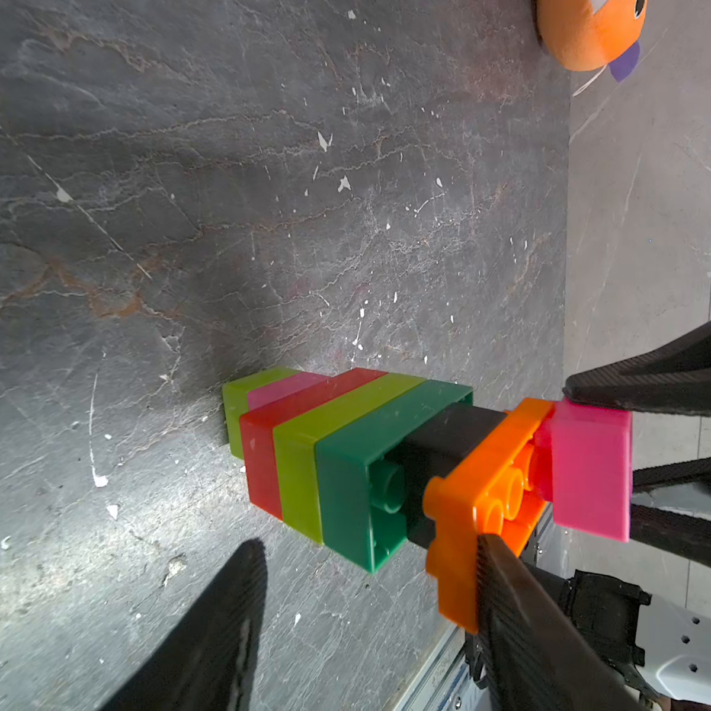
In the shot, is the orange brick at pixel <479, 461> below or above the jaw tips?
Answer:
above
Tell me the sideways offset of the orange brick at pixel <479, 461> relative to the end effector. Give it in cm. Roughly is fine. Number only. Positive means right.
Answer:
+3
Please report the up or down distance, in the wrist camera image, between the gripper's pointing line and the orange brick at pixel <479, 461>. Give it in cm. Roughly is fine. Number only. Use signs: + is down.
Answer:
-2
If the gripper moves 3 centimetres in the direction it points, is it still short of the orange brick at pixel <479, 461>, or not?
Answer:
no
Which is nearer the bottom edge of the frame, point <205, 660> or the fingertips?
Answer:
point <205, 660>
